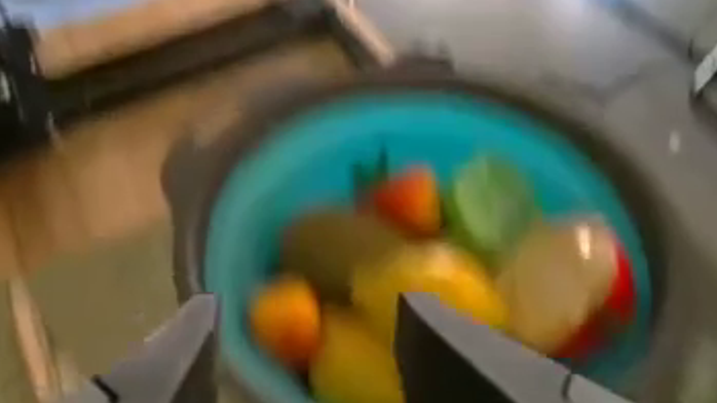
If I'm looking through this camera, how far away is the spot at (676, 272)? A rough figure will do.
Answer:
26 cm
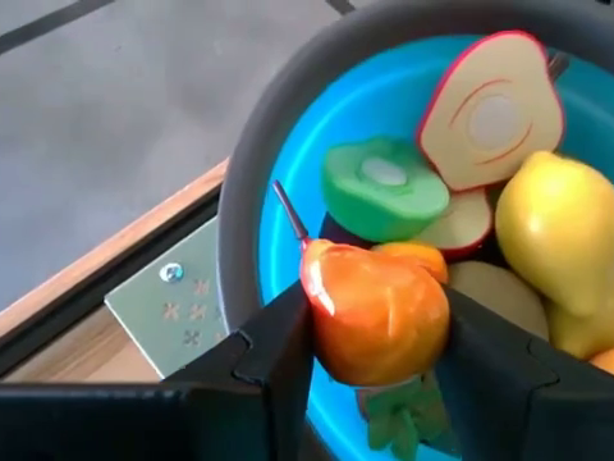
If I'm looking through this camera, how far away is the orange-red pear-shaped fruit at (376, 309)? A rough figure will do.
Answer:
8 cm
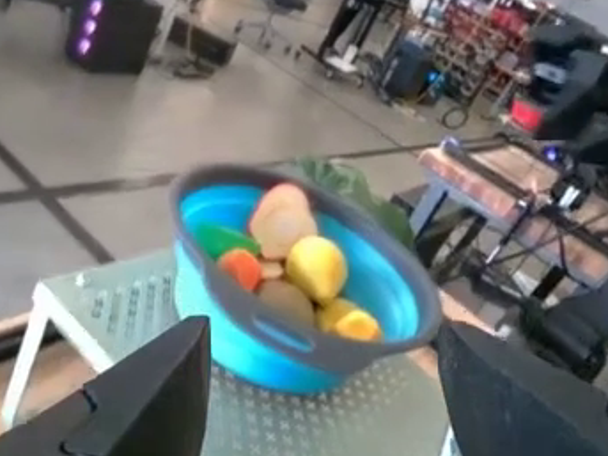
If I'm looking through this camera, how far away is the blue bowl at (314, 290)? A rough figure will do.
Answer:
40 cm
